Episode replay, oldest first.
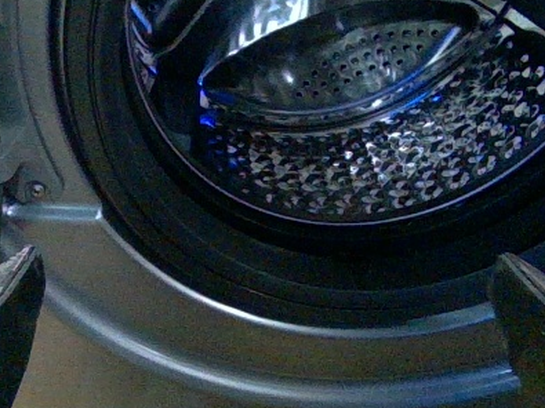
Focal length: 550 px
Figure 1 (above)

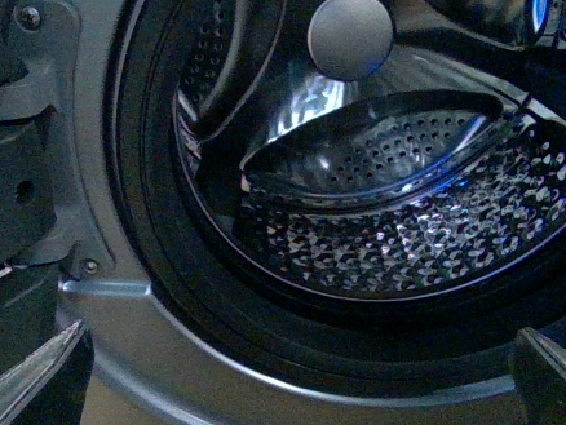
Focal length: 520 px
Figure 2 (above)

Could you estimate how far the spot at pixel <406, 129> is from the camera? ~747 millimetres.
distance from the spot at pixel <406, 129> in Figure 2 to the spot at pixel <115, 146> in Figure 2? ~538 millimetres.
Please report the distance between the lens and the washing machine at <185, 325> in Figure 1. ~404 millimetres.
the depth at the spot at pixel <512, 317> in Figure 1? ~98 millimetres.
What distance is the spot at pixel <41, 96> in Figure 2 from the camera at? ~250 millimetres.
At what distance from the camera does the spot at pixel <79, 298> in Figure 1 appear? ~378 millimetres.
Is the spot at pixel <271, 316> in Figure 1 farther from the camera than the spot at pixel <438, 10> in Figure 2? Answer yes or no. No.
